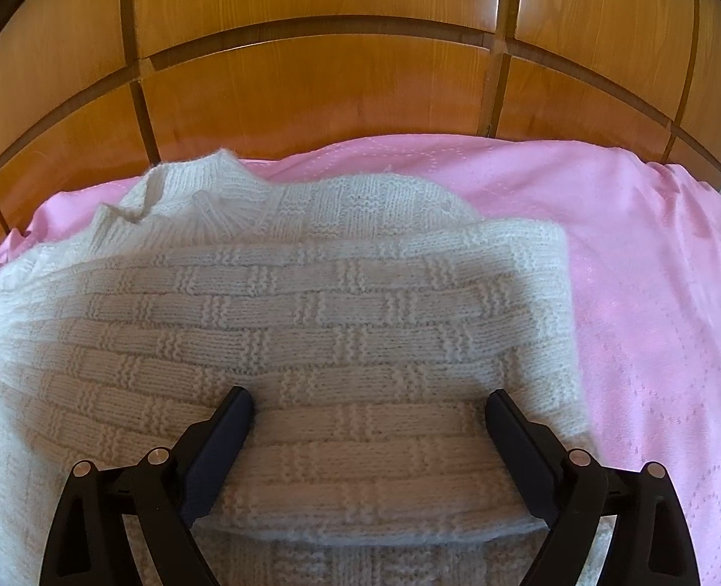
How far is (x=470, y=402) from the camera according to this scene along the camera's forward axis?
101 mm

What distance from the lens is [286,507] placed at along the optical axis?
0.072 meters

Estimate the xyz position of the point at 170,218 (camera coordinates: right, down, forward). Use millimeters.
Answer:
(-125, -51, 170)

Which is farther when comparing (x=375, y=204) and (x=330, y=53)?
(x=330, y=53)

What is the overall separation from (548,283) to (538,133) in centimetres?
29.8

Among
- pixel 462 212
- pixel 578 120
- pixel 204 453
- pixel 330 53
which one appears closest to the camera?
pixel 204 453

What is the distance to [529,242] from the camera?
13.3cm

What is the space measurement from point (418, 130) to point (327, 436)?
0.314 meters

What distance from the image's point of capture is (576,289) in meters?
0.152

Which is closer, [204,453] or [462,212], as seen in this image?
[204,453]

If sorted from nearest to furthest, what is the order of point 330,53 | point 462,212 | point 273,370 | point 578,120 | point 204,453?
1. point 204,453
2. point 273,370
3. point 462,212
4. point 330,53
5. point 578,120

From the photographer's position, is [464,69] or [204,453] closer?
[204,453]

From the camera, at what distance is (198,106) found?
0.792 feet

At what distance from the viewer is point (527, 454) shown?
0.227 ft

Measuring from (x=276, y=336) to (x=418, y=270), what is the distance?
67mm

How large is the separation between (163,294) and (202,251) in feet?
0.096

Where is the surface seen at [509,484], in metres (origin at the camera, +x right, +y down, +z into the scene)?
(0.049, 0.062, 0.077)

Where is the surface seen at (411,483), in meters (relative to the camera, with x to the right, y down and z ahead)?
(0.015, 0.058, 0.080)

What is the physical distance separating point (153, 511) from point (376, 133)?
13.39 inches

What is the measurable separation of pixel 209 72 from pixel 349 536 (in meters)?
0.357

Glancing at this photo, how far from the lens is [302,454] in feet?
0.288

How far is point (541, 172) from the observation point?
223mm

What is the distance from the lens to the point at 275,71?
23.1cm
